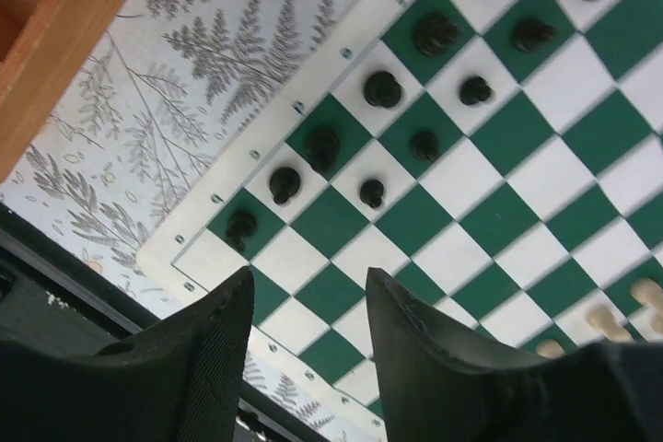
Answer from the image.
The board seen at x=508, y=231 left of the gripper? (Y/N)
N
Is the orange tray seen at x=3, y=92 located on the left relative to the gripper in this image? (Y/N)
Y
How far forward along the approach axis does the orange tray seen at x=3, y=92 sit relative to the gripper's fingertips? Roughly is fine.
3 inches
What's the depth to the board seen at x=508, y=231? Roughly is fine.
10 inches
